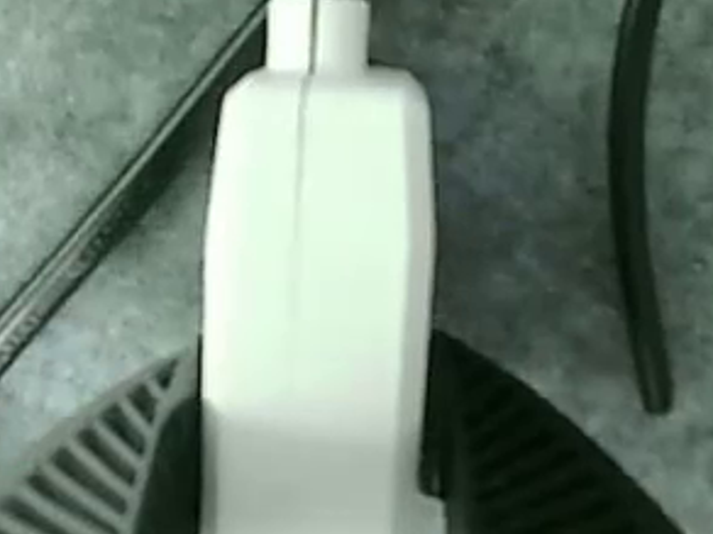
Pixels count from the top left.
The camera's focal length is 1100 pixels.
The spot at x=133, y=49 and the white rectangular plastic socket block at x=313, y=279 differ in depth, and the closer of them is the white rectangular plastic socket block at x=313, y=279.
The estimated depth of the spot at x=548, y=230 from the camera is 124 mm.
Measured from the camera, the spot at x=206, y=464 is 111 mm away.
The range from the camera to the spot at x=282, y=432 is 106 mm.
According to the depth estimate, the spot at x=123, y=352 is 134 mm from the camera.
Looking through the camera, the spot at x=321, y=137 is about 100 mm away.
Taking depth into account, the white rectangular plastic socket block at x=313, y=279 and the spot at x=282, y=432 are 16 mm apart.
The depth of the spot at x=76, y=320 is 133 mm.
